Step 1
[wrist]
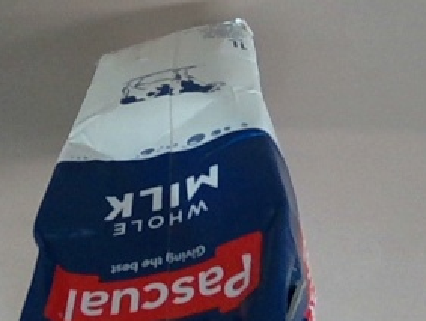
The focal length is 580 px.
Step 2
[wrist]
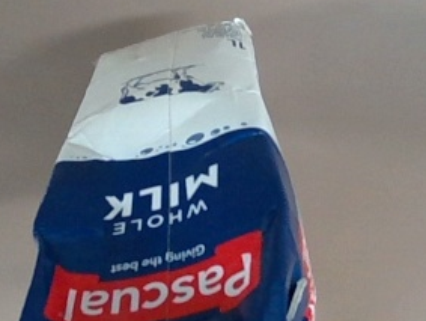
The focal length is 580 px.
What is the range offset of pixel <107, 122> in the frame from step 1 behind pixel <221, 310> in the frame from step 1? My estimate is 73 millimetres.
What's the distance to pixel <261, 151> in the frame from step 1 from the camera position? It's about 164 millimetres away.
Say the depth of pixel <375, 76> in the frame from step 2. Looks like 396 millimetres.
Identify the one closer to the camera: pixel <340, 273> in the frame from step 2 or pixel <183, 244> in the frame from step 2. Pixel <183, 244> in the frame from step 2 is closer to the camera.
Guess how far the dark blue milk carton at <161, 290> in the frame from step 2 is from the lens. I'd say 130 millimetres.
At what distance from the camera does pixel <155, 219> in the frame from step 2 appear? Maybe 153 millimetres.
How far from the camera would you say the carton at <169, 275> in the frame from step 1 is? Estimated at 130 millimetres.
